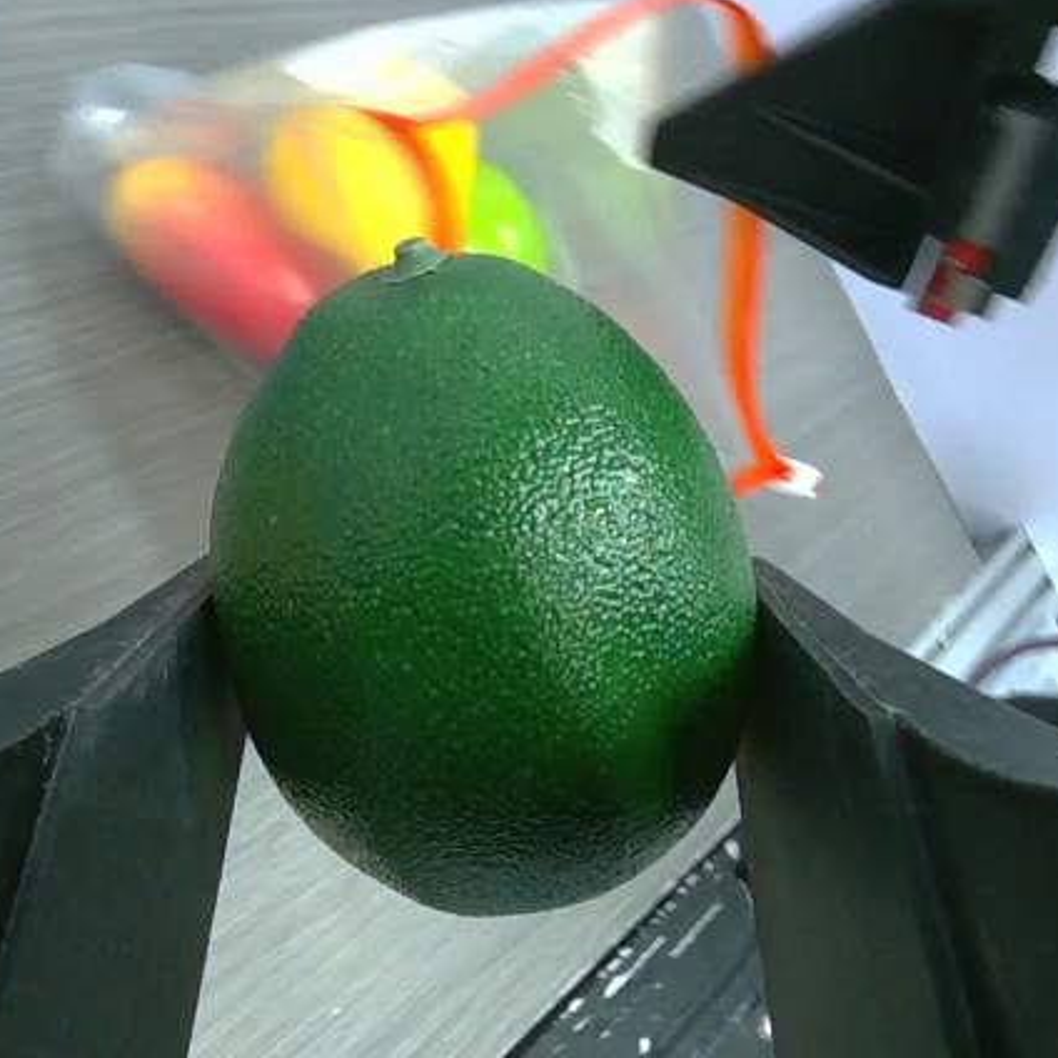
From the image, the width of the food at [487, 607] is estimated at 65 millimetres.
Seen from the camera, the food at [487, 607] lies at a depth of 99 millimetres.
